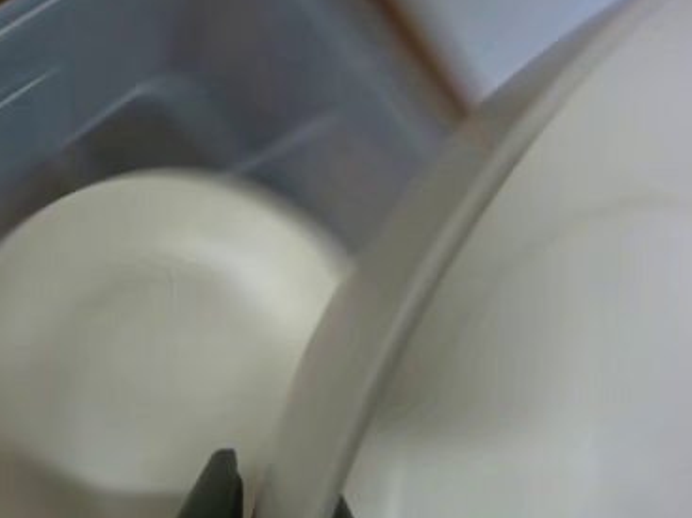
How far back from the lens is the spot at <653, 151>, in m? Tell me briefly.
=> Depth: 0.122 meters.
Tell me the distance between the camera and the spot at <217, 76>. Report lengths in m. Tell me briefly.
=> It's 0.370 meters away.
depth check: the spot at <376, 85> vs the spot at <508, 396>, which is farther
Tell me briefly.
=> Farther: the spot at <376, 85>
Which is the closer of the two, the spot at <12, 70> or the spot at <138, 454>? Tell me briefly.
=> The spot at <12, 70> is the nearer one.
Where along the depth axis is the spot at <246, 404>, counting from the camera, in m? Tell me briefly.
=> Estimated at 0.329 meters.
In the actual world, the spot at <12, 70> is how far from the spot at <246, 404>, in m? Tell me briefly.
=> I'd say 0.203 meters.
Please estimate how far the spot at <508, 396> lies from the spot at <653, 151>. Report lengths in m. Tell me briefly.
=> Close to 0.054 meters.
